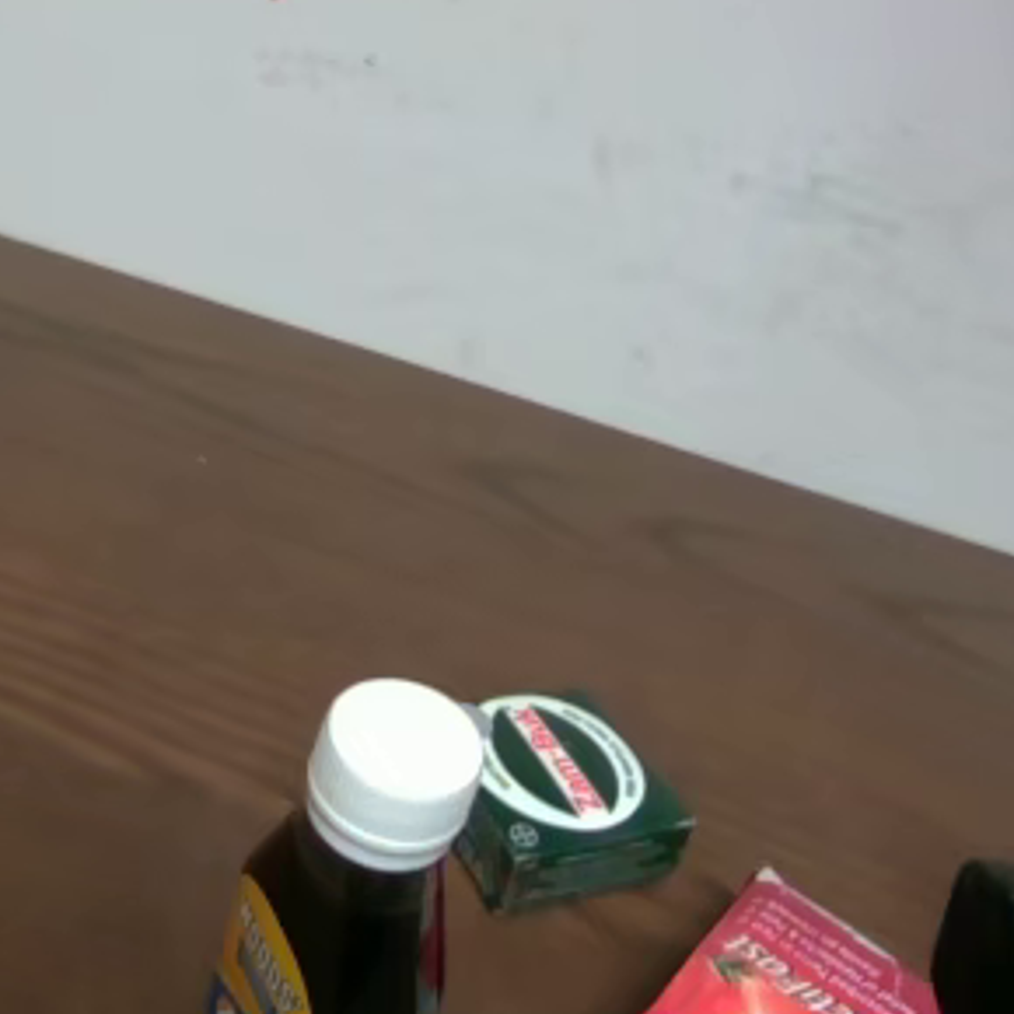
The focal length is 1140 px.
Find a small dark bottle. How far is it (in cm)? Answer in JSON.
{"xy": [330, 959], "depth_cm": 20.8}
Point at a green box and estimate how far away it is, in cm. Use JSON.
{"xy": [578, 830], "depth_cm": 31.4}
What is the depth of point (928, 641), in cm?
50.3
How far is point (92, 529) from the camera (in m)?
0.426
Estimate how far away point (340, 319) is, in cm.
61.8
